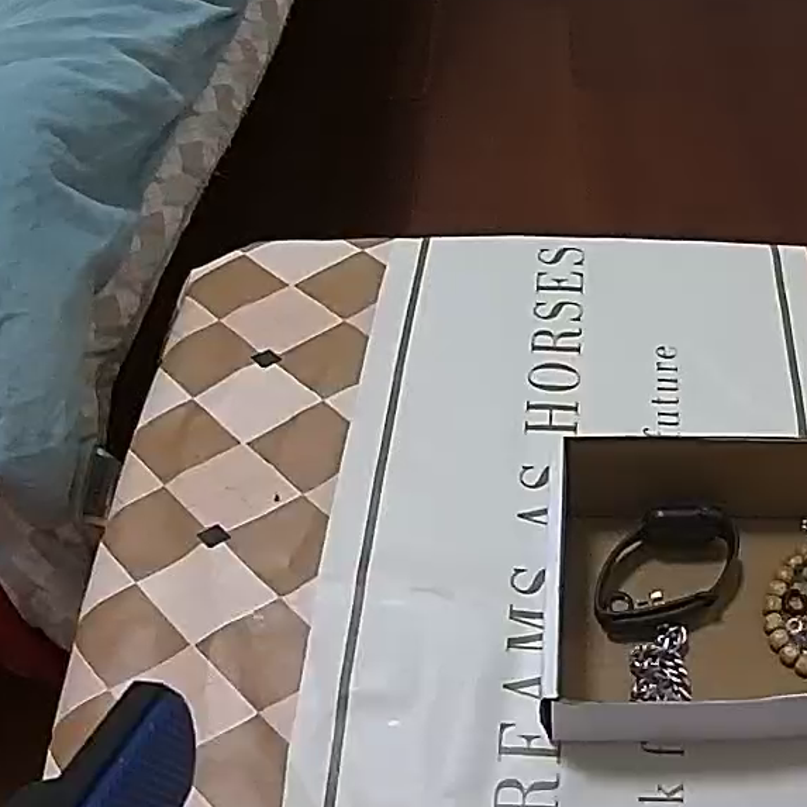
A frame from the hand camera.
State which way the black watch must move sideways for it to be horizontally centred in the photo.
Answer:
left
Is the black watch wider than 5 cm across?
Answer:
Yes
